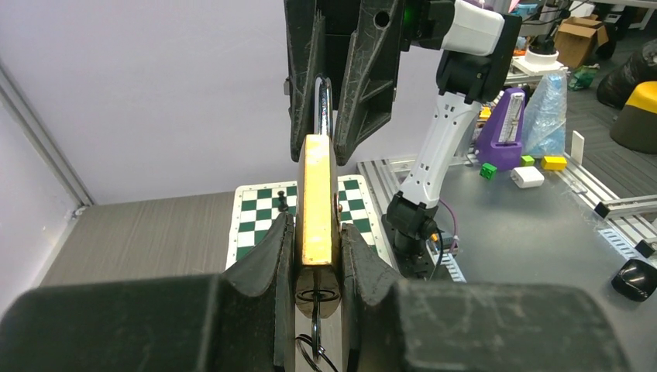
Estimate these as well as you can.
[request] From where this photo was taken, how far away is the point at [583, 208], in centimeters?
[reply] approx. 78.3 centimeters
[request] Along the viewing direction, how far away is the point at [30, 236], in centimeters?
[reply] approx. 70.2 centimeters
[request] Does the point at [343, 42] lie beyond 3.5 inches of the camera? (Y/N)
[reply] Y
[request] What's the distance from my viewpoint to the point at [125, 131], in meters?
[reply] approx. 0.778 meters
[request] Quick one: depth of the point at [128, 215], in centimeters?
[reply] approx. 81.7 centimeters
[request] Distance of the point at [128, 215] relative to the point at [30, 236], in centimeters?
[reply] approx. 18.5 centimeters
